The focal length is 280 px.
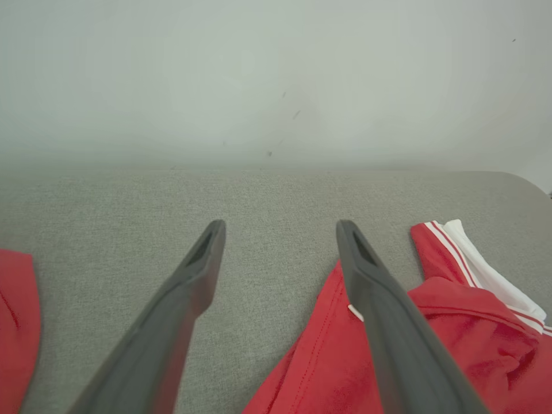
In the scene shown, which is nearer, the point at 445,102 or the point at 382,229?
the point at 382,229

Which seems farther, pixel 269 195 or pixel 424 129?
pixel 424 129

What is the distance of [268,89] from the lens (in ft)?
1.380

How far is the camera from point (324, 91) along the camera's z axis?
0.448m

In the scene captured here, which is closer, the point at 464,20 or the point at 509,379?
the point at 509,379

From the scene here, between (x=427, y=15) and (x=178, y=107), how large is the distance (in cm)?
38.5

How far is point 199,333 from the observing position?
0.679 ft

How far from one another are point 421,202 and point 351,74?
0.226 metres

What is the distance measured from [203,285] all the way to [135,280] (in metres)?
0.164

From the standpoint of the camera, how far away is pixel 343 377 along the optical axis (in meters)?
0.207

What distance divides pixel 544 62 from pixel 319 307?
66.7 cm

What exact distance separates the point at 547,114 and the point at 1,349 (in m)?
0.996

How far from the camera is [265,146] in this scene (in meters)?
0.510

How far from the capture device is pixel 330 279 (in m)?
0.254

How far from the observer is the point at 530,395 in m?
0.225

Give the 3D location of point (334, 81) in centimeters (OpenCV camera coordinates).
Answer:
(9.2, -19.8, 44.0)

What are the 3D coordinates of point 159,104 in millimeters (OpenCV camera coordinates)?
(-167, -147, 397)

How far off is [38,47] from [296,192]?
33.9 cm

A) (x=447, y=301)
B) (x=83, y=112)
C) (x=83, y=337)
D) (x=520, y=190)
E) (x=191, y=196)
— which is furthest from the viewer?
(x=520, y=190)

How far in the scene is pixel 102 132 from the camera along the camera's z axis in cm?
40.7

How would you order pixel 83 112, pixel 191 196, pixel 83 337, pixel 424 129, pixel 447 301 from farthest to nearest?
pixel 424 129 > pixel 83 112 > pixel 191 196 > pixel 447 301 > pixel 83 337

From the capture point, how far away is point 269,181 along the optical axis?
1.106 feet

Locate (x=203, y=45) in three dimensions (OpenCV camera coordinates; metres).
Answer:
(-0.092, -0.205, 0.350)
